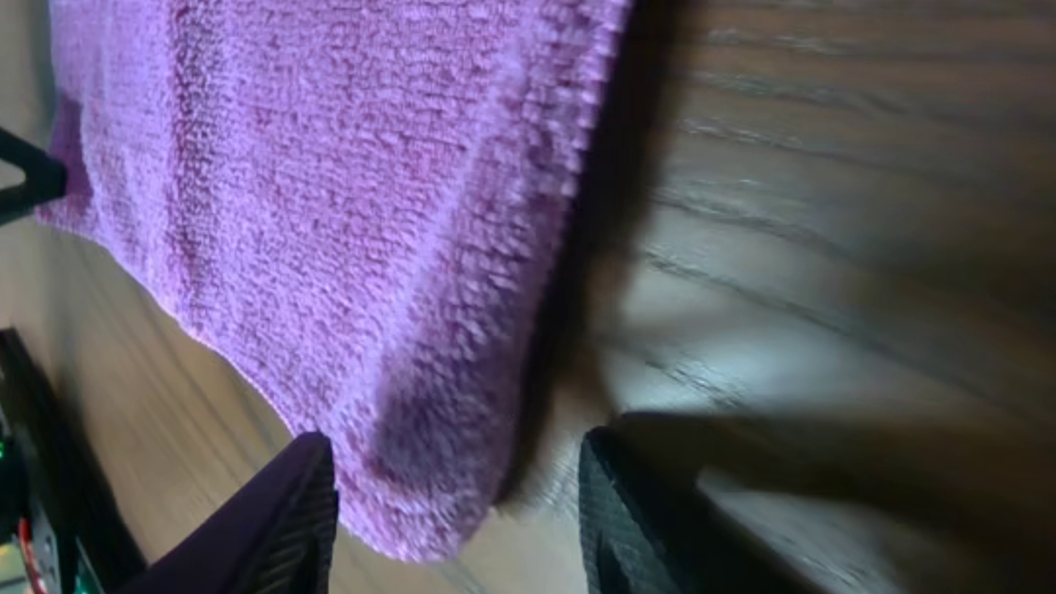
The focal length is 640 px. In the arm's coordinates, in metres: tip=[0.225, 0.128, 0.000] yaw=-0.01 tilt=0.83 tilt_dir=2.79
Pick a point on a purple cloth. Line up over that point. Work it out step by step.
Purple cloth: at (333, 57)
Going straight down, the gripper lands at: (465, 471)
Offset right in the image ~ -0.052 m
Offset up in the image ~ 0.066 m
Image right, in the arm's axes = (cos(yaw), sin(yaw)) = (cos(-0.01), sin(-0.01)) = (1.000, -0.010)
Image up, in the arm's axes = (-sin(yaw), cos(yaw)) = (0.010, 1.000)
Move = offset right * image right + offset up * image up = -0.052 * (1.000, -0.010) + 0.066 * (0.010, 1.000) = (-0.051, 0.067) m
New position = tip + move = (0.225, 0.128) + (-0.051, 0.067) = (0.174, 0.195) m
Distance to move = sqrt((-0.051)**2 + 0.067**2) = 0.084 m
Lined up already (within 0.02 m)? 0.084 >= 0.02, so no
